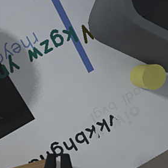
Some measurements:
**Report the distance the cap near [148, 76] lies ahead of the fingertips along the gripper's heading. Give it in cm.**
7.4 centimeters.

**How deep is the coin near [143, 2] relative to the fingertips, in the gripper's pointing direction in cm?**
11.7 centimeters.

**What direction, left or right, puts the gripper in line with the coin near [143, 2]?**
Right.

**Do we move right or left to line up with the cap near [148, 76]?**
Right.

